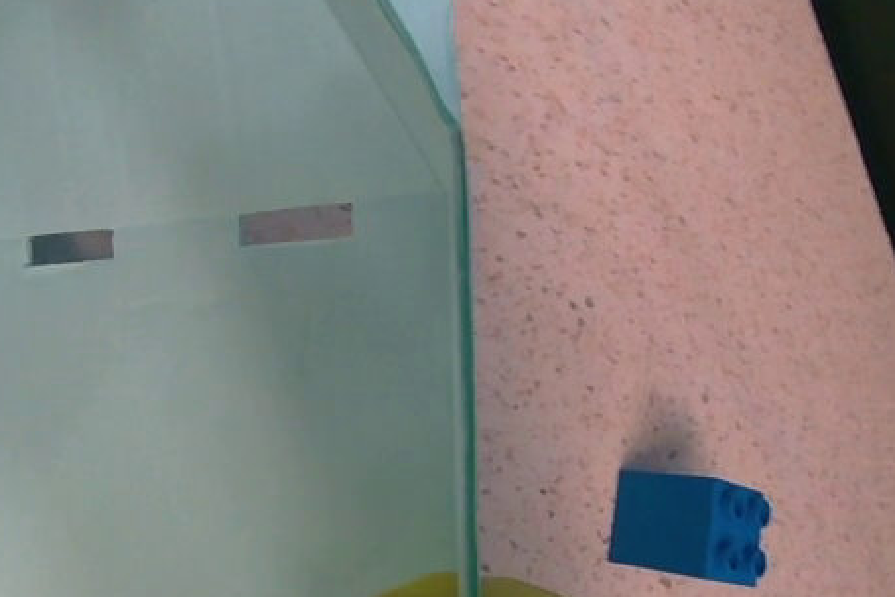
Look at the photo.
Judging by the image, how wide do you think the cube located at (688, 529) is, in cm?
3.2 cm
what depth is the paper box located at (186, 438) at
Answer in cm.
14.3 cm
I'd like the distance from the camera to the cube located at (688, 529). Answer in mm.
243 mm
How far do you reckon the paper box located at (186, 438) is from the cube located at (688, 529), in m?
0.164 m
